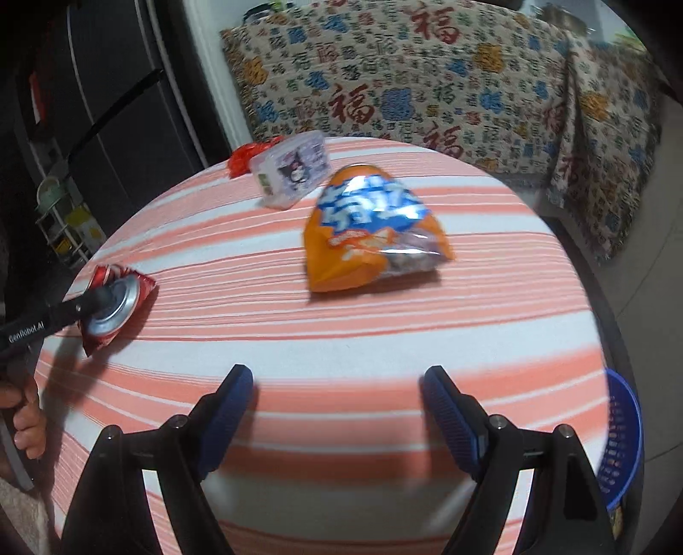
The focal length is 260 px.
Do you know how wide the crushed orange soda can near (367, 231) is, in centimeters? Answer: It's about 7.6 centimeters across.
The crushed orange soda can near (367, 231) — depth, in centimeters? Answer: Somewhere near 13.7 centimeters.
